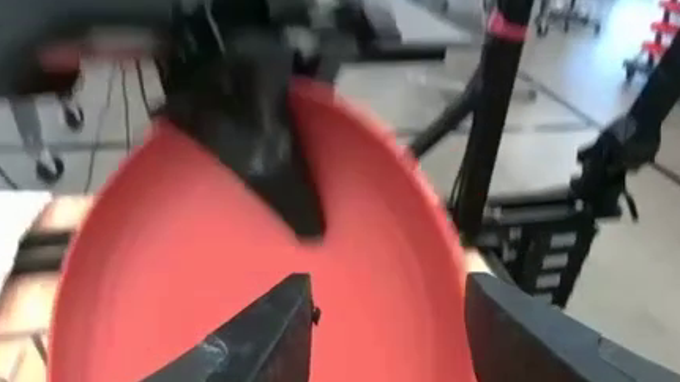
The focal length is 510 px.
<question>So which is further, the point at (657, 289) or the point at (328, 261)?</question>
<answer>point at (657, 289)</answer>
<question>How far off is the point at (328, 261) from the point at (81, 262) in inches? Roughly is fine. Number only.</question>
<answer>5</answer>
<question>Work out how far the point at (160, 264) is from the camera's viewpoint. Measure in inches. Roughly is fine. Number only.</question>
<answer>9</answer>
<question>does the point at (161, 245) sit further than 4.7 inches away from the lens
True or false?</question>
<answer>True.</answer>
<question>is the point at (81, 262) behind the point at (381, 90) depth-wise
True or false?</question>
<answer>False.</answer>
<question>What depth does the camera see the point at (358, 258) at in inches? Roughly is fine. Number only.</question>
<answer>8</answer>
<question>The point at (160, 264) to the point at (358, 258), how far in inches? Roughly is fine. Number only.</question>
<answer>4</answer>
